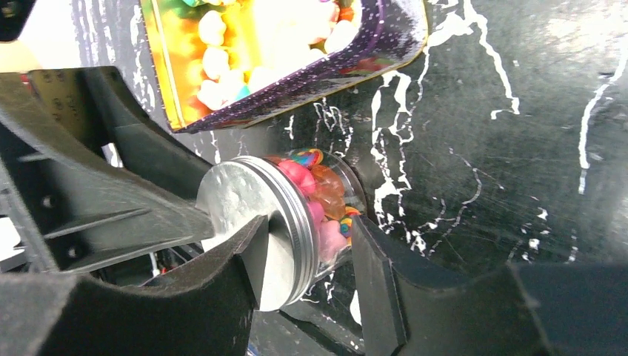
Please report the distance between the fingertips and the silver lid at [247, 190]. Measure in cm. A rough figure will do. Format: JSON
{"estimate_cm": 4}
